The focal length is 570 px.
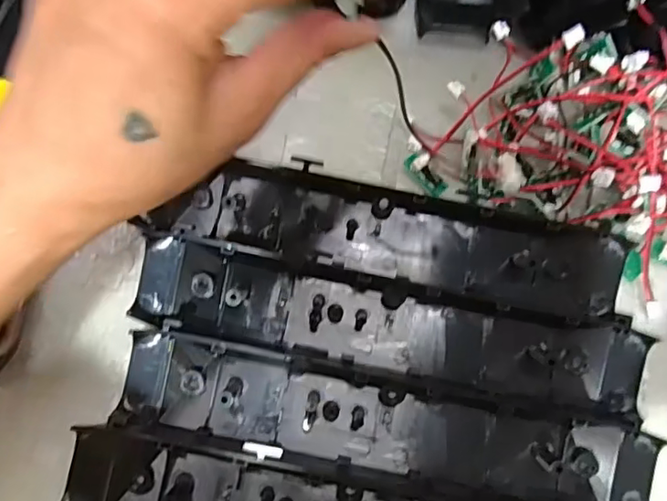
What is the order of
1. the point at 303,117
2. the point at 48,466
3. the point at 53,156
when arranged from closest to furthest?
the point at 53,156, the point at 48,466, the point at 303,117

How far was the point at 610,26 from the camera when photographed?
34.4 centimetres

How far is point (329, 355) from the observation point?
1.014 feet

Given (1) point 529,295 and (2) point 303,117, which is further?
(2) point 303,117

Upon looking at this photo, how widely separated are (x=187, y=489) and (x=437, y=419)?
134mm

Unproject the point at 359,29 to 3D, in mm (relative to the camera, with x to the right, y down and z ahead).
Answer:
(8, -71, 182)

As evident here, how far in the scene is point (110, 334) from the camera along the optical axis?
30.8 centimetres

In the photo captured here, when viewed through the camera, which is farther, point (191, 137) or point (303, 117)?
point (303, 117)

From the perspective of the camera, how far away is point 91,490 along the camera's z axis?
0.28m

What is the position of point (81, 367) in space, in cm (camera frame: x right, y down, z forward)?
(-13.5, 6.3, 30.4)

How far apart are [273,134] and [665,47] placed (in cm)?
22.4

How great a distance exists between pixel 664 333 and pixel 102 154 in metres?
0.31

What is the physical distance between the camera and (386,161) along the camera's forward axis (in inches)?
13.61

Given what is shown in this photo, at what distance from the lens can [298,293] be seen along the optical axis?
31.6 cm

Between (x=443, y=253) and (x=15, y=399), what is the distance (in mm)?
245

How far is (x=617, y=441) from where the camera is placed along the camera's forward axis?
292mm

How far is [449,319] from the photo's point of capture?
31.5cm

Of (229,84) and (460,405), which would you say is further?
(460,405)

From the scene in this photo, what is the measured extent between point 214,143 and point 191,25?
0.126ft

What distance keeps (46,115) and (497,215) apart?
230 mm

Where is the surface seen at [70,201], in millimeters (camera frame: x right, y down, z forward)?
(-73, -14, 158)

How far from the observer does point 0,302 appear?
16.9cm

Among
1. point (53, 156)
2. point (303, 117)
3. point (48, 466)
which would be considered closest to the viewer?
point (53, 156)
